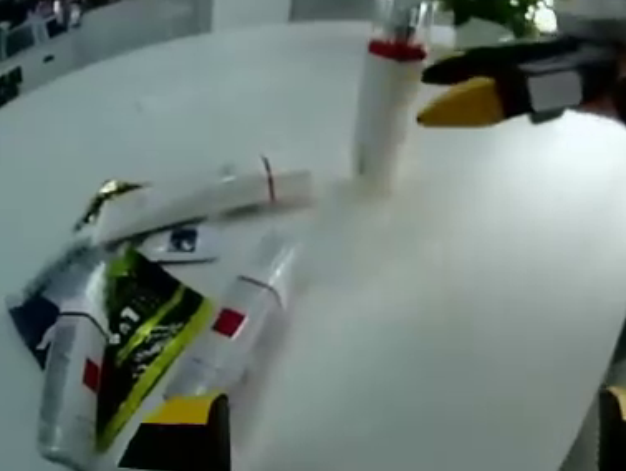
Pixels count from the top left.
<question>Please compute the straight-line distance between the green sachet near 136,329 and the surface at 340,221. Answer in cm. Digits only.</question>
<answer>16.9</answer>
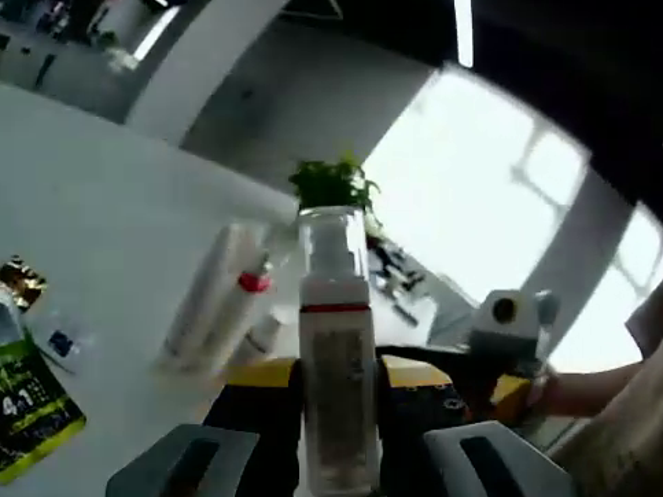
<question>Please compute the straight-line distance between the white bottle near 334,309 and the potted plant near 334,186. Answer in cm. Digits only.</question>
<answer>96.6</answer>
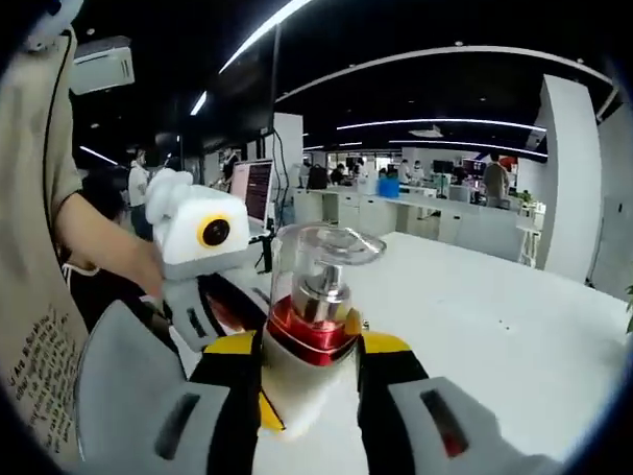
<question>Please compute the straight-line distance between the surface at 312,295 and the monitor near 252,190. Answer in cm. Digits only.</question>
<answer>73.1</answer>
